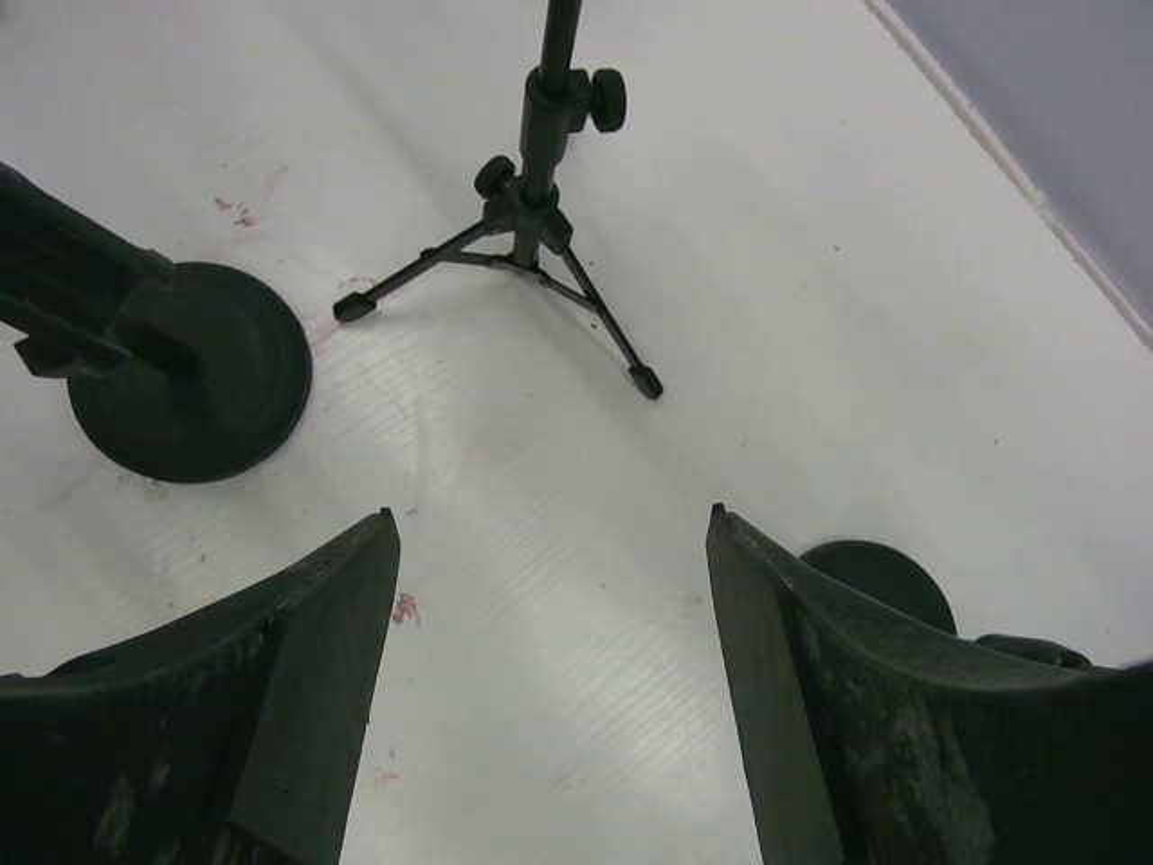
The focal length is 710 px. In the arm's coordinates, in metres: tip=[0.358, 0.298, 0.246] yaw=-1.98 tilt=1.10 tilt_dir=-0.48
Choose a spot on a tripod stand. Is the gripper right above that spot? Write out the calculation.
Tripod stand: at (562, 98)
Going straight down, the gripper lands at: (505, 571)
Offset right in the image ~ 0.010 m
Offset up in the image ~ 0.157 m
Image right, in the arm's axes = (cos(yaw), sin(yaw)) = (cos(-1.98), sin(-1.98)) = (-0.398, -0.917)
Image up, in the arm's axes = (-sin(yaw), cos(yaw)) = (0.917, -0.398)
Move = offset right * image right + offset up * image up = 0.010 * (-0.398, -0.917) + 0.157 * (0.917, -0.398) = (0.140, -0.072) m
New position = tip + move = (0.358, 0.298) + (0.140, -0.072) = (0.498, 0.226) m
Distance to move = sqrt(0.140**2 + (-0.072)**2) = 0.157 m
Lined up (within 0.02 m)? 0.157 >= 0.02, so no
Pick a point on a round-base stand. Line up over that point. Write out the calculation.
Round-base stand: at (206, 431)
Going straight down, the gripper lands at: (505, 571)
Offset right in the image ~ -0.150 m
Offset up in the image ~ 0.068 m
Image right, in the arm's axes = (cos(yaw), sin(yaw)) = (cos(-1.98), sin(-1.98)) = (-0.398, -0.917)
Image up, in the arm's axes = (-sin(yaw), cos(yaw)) = (0.917, -0.398)
Move = offset right * image right + offset up * image up = -0.150 * (-0.398, -0.917) + 0.068 * (0.917, -0.398) = (0.122, 0.110) m
New position = tip + move = (0.358, 0.298) + (0.122, 0.110) = (0.480, 0.408) m
Distance to move = sqrt(0.122**2 + 0.110**2) = 0.164 m
Lined up before moving (within 0.02 m)? 0.164 >= 0.02, so no
